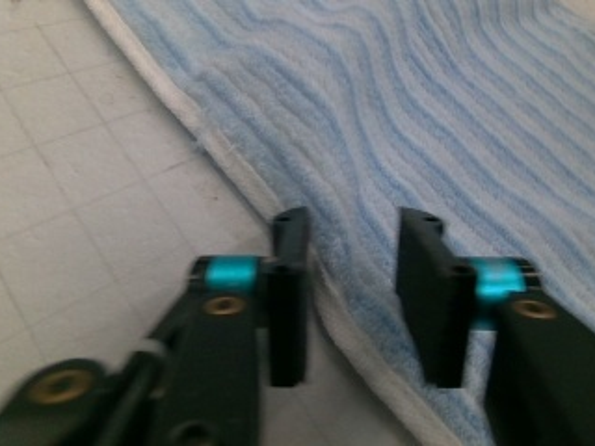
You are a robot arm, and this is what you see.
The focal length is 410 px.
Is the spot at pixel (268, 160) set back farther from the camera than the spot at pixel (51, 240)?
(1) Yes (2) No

1

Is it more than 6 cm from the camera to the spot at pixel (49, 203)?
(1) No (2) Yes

2

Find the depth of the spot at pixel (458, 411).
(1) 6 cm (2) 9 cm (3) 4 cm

2

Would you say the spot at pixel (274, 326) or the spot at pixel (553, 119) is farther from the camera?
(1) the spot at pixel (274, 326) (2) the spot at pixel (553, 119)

2

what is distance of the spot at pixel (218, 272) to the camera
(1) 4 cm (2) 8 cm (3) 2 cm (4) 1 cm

2

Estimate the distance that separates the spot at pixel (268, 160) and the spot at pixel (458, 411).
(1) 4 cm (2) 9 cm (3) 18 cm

2

